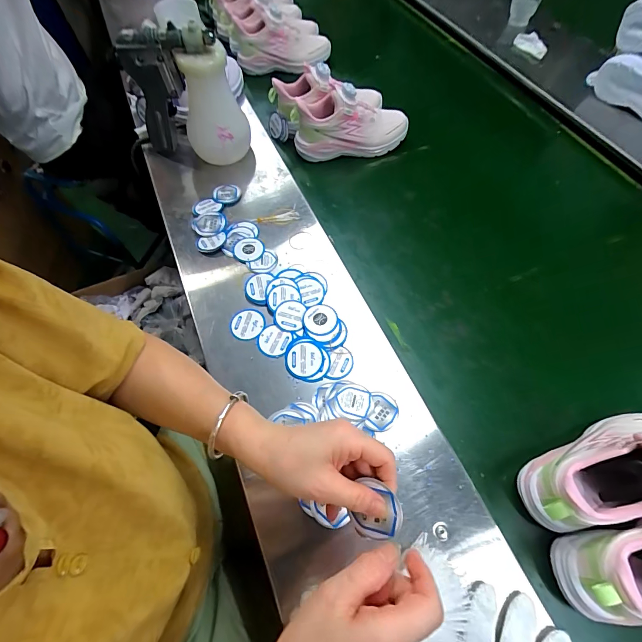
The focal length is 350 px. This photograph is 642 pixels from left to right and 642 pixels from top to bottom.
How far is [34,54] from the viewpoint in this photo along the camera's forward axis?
2.499 feet

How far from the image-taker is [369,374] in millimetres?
450

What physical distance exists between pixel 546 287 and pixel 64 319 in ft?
2.005

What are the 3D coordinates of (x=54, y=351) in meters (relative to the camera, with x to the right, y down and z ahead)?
(-0.193, 0.022, 0.250)

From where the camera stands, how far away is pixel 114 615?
0.810ft

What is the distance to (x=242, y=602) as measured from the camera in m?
0.485

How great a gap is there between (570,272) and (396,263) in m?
0.276

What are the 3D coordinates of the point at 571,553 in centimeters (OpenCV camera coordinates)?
(25.1, 23.2, 34.7)

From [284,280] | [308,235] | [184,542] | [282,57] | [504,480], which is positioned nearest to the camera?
[184,542]

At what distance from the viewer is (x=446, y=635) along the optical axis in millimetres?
297

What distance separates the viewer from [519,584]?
0.343m

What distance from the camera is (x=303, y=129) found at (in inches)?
25.26

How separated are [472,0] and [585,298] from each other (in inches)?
28.51

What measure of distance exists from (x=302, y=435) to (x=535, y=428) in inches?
13.04

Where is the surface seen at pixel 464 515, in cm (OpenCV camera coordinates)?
(15.5, 21.0, 37.4)

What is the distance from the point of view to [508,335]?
502mm

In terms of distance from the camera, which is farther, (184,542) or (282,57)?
(282,57)

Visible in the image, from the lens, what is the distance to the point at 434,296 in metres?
0.533

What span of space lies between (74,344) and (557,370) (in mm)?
561

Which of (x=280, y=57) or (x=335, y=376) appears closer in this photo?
(x=335, y=376)

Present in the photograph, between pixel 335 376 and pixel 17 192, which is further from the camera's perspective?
pixel 17 192

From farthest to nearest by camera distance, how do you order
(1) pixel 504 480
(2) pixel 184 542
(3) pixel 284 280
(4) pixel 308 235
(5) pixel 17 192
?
(5) pixel 17 192, (4) pixel 308 235, (3) pixel 284 280, (1) pixel 504 480, (2) pixel 184 542

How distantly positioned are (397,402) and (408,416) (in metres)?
0.022
